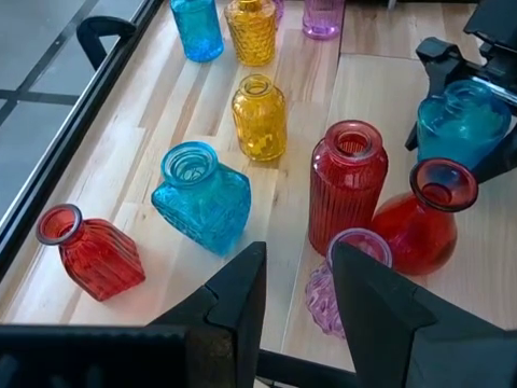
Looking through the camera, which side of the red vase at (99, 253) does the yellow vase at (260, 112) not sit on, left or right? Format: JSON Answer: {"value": "left"}
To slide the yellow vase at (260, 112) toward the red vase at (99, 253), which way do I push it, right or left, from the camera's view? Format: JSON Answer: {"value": "left"}
